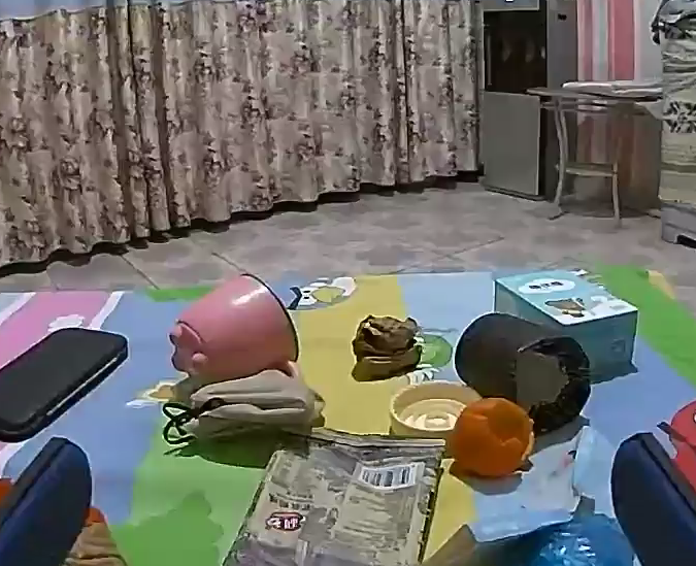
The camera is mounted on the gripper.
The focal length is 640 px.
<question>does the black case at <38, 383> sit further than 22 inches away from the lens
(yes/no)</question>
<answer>no</answer>
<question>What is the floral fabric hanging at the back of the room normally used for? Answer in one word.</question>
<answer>Covering</answer>
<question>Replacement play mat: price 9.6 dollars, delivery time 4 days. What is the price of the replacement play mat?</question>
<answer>The replacement play mat costs 9.6 dollars.</answer>
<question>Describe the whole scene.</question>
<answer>Assorted items, including a pink container on its side, a black case, a printed packet and a light blue box, are spread over a colorful cartoon mat on a tiled floor. Behind them hang long floral curtains, with a small table and a tall grey cabinet-like unit toward the right. Two dark blue gripper fingers show at the bottom corners.</answer>
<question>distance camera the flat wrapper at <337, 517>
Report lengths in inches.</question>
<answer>~12.3 inches</answer>
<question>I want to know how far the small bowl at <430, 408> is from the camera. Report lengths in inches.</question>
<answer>~16.4 inches</answer>
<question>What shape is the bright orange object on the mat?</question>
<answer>The bright orange object is roughly round, like a slightly lumpy ball.</answer>
